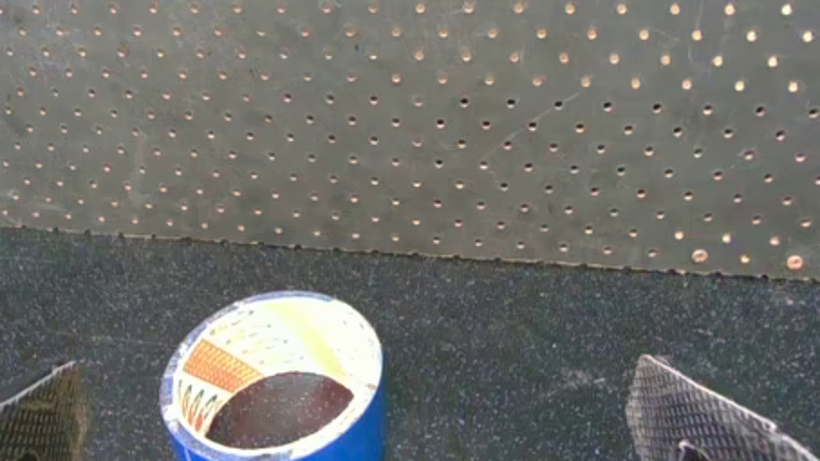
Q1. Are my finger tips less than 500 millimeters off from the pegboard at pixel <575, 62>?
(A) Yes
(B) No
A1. A

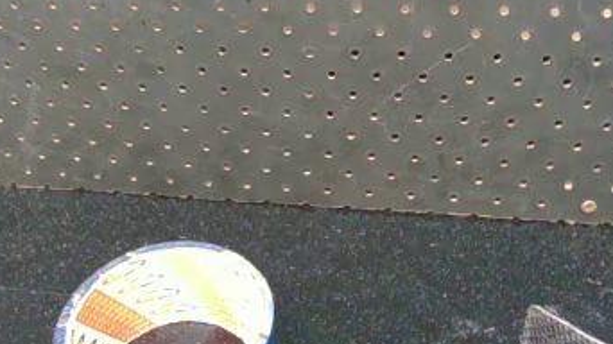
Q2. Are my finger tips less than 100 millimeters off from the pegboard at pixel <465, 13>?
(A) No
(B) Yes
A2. A

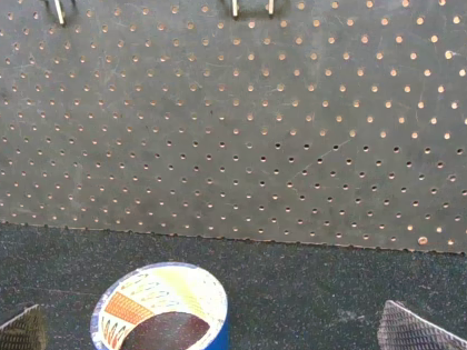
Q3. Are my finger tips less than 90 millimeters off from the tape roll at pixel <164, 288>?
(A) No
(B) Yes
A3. A

